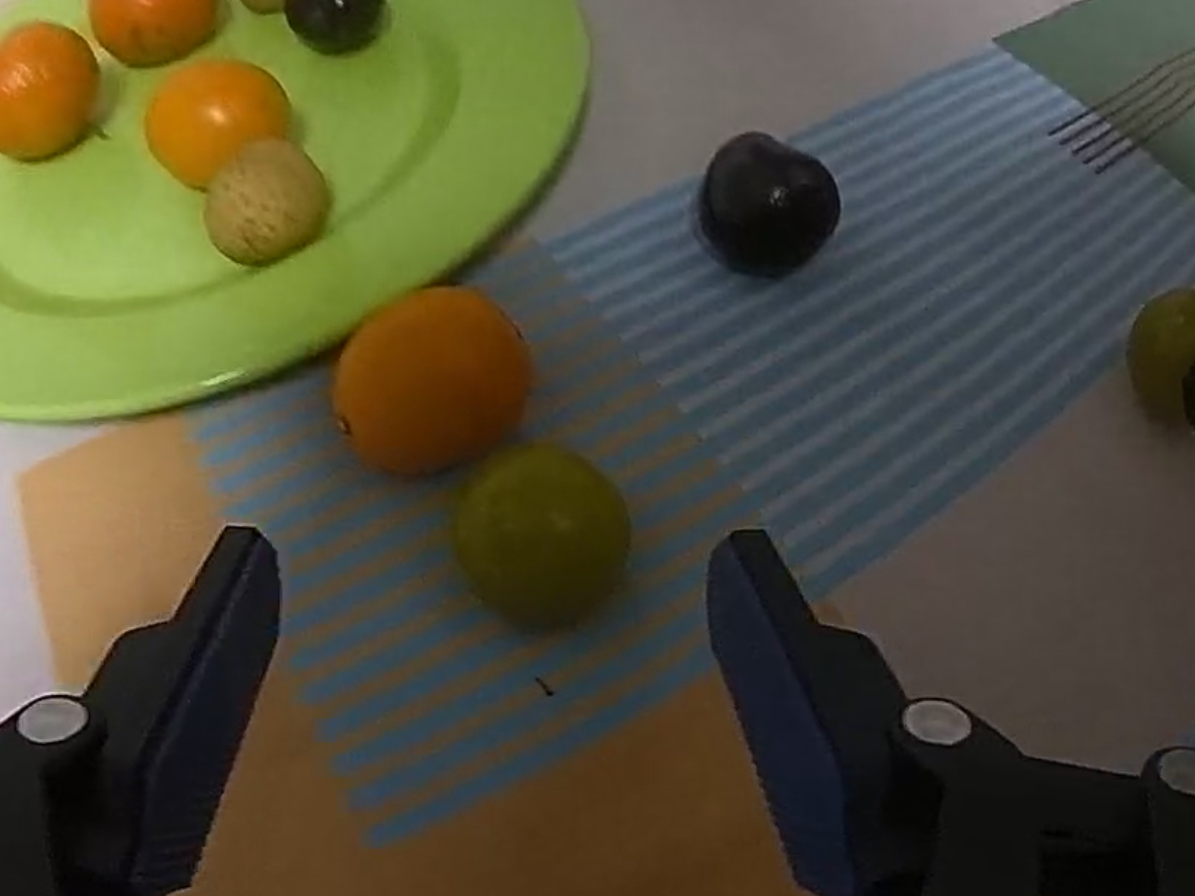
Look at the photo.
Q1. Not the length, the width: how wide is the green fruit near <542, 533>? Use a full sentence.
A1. To grasp the green fruit near <542, 533>, the gripper must open about 2.7 centimeters.

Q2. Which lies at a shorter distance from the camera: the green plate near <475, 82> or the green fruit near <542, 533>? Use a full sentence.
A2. Comparing the green plate near <475, 82> with the green fruit near <542, 533>, the nearer to the camera is the green fruit.

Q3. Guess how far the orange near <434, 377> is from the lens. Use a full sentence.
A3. From the lens, the orange near <434, 377> is about 14.9 centimeters away.

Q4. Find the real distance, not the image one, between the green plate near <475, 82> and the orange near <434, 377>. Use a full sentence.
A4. The green plate near <475, 82> and the orange near <434, 377> sit about 10.1 centimeters from each other.

